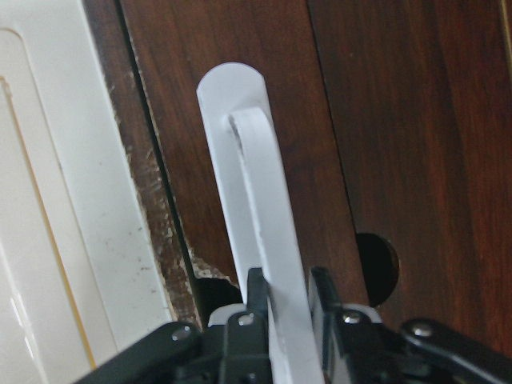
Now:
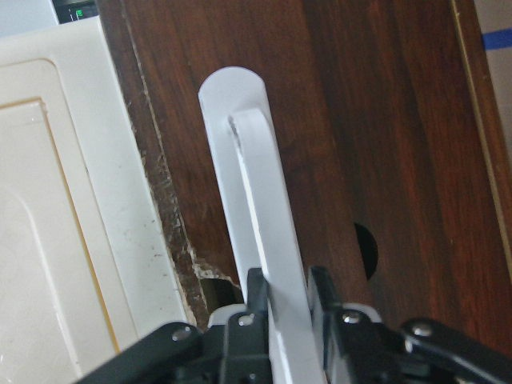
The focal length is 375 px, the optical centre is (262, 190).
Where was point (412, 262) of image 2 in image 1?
[436, 279]
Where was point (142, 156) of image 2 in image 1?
[128, 152]
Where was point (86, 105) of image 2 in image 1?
[59, 88]
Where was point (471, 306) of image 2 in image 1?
[498, 327]
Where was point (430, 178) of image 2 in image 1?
[461, 184]
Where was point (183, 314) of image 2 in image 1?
hidden
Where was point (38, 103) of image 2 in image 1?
[0, 84]
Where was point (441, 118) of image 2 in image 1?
[477, 116]
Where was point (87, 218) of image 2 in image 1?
[61, 224]
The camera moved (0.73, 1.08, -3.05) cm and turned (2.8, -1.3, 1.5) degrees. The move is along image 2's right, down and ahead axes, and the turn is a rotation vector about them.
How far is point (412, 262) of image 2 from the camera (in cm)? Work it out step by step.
In image 1: (436, 279)
Lens distortion: small
Without the rotation = (436, 279) rotated by (-2.8, 1.3, -1.5) degrees = (451, 295)
Disparity in x = 451 - 412 = 39 px
Pixels from centre = 451 - 262 = 189 px
Depth = (focal length × move right - pixels from centre × move ahead) / disparity = (375 × 0.73 - 189 × (-3.05)) / 39 = (273.75 - (-576.45)) / 39 = 850.2 / 39 = 21.8 cm
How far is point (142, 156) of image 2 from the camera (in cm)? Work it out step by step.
In image 1: (128, 152)
Lens distortion: small
Without the rotation = (128, 152) rotated by (-2.8, 1.3, -1.5) degrees = (137, 174)
Disparity in y = 174 - 156 = 18 px
Pixels from centre = 174 - 190 = -16 px
Depth = (focal length × move down - pixels from centre × move ahead) / disparity = (375 × 1.08 - (-16) × (-3.05)) / 18 = (405 - 48.8) / 18 = 356.2 / 18 = 19.8 cm
